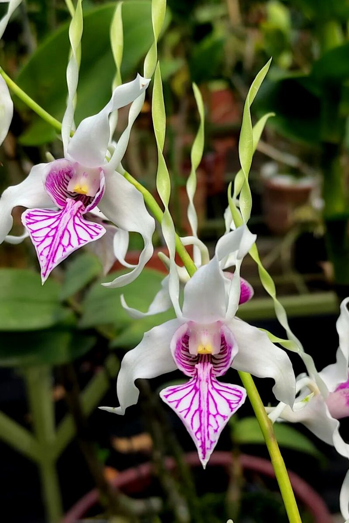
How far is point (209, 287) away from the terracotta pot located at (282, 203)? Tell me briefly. Just about 103.0 centimetres.
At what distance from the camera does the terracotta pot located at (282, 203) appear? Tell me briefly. 137.2 centimetres from the camera.
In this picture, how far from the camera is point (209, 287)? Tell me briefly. I'd estimate 36.2 centimetres.
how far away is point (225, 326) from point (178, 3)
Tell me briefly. Best guess: 58.6 centimetres.
